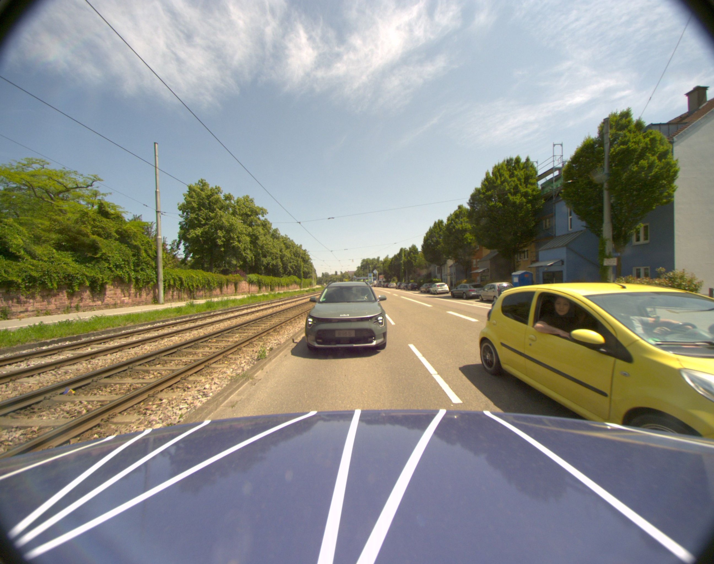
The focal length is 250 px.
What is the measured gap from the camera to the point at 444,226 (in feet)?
124

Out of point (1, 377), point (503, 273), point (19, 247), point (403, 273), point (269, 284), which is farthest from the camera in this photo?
point (403, 273)

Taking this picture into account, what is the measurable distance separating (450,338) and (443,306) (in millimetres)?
9194

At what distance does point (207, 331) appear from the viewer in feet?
31.0

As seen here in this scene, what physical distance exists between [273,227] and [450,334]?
5824cm

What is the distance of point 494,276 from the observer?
29.9 metres

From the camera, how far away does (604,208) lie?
584 inches

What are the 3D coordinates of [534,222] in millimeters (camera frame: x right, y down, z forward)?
(16669, -5930, 23695)

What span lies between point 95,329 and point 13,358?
249 centimetres

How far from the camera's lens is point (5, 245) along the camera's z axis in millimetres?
10528

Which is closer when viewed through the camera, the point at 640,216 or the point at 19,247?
the point at 19,247

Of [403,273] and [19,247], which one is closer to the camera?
[19,247]

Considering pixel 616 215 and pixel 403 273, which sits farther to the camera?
pixel 403 273

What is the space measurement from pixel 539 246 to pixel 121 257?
3384cm

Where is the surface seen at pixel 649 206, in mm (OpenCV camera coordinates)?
(15284, -4091, 13177)

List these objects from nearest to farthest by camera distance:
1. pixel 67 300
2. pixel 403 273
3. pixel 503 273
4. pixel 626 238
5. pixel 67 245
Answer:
pixel 67 300
pixel 67 245
pixel 626 238
pixel 503 273
pixel 403 273

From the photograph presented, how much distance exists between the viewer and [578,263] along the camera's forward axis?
18629 millimetres

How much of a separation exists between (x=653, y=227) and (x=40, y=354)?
1107 inches

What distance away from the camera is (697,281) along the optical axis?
14283 mm

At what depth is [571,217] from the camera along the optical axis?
2014cm

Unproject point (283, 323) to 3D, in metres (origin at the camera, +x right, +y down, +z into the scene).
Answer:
(-3.39, 1.73, 11.34)

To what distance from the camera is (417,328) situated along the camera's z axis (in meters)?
8.63

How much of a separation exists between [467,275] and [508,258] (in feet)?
37.2
